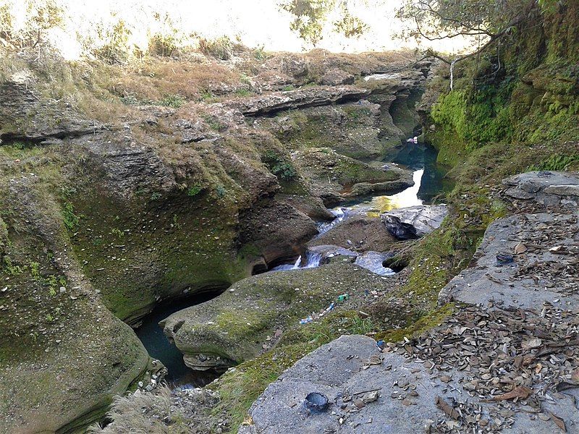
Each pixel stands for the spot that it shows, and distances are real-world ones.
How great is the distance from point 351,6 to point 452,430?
41540mm

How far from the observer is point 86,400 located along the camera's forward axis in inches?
319

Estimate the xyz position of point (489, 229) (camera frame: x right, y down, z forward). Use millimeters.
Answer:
(2985, 189, 6660)

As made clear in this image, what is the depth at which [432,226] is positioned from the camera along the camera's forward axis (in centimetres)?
1334

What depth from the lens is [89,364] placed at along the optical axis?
28.3 ft

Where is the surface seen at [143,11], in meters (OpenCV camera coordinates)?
(-7.74, -10.93, 23.70)

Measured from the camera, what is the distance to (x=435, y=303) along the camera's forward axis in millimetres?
6902

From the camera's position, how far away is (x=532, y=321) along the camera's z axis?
4.39 m

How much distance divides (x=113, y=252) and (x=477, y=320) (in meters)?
9.36

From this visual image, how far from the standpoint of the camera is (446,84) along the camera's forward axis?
1739cm

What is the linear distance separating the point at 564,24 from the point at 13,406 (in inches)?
561

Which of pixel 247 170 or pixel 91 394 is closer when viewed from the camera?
pixel 91 394

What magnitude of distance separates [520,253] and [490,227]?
1.03 metres

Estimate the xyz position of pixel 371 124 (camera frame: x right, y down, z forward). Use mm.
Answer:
(5113, -5789, 27797)

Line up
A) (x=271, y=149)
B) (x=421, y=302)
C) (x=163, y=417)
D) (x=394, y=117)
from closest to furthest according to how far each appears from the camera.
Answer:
(x=163, y=417), (x=421, y=302), (x=271, y=149), (x=394, y=117)

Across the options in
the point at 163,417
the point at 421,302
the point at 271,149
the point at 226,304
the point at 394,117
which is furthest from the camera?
the point at 394,117

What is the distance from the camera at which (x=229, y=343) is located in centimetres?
891

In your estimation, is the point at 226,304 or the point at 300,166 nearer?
the point at 226,304

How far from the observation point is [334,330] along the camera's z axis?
20.9 ft

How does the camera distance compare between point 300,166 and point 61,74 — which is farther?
point 300,166

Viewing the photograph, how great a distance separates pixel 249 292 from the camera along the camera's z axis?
10.7 metres

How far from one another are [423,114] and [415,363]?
1869 cm

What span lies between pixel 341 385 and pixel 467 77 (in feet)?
45.6
